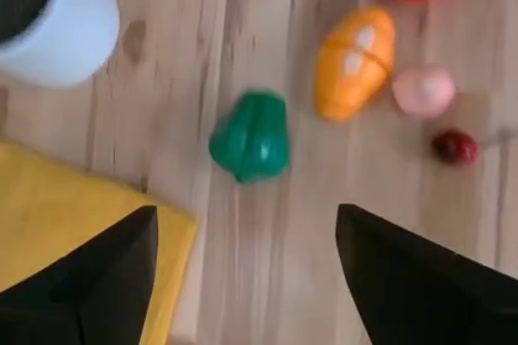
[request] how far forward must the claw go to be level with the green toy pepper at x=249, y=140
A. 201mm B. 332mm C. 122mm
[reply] C.
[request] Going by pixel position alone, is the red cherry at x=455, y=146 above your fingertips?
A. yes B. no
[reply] A.
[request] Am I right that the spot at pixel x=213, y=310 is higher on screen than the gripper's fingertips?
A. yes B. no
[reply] B.
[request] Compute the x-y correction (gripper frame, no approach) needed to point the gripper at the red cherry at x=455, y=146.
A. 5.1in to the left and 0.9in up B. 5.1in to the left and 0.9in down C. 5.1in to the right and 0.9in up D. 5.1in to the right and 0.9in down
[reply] D.
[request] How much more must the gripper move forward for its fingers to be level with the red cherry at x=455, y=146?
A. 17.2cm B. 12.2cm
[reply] B.
